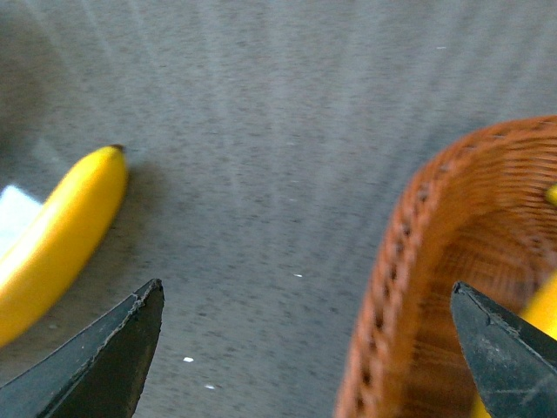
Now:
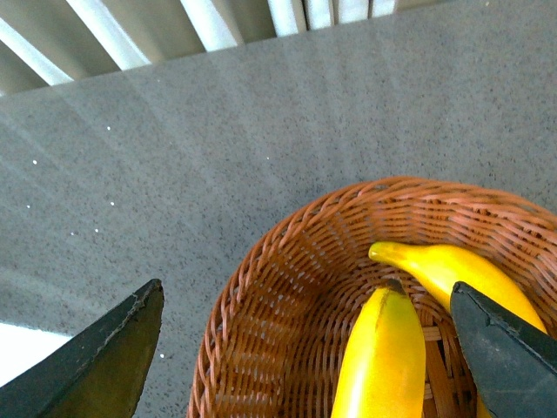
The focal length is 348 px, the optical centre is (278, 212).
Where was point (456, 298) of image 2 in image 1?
on the gripper
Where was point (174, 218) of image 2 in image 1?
[318, 91]
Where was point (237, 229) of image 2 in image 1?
[388, 127]
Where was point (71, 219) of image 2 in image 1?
[195, 50]
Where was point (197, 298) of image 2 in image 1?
[335, 176]
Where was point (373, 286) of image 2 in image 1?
[535, 225]
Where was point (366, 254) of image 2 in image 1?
[542, 193]
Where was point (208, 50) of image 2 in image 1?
out of view
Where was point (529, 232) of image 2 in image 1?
out of view
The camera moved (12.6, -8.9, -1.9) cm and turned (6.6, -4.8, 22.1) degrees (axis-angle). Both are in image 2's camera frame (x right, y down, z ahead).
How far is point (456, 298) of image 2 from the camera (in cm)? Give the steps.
In image 1: it moves with the camera, so can't triangulate
Depth by eye ≈ 9.8 cm
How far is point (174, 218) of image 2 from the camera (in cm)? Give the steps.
In image 1: (318, 91)
Lens distortion: small
With the camera's turn undone = (318, 91) rotated by (-6.6, 4.8, -22.1) degrees = (305, 121)
Shift in x = 305 - 174 = 131 px
Pixels from centre = 305 - 278 = 27 px
Depth = (focal length × move right - pixels from centre × move ahead) / shift = (348 × 12.6 - 27 × (-1.9)) / 131 = (4384.8 - (-51.3)) / 131 = 4436.1 / 131 = 33.9 cm
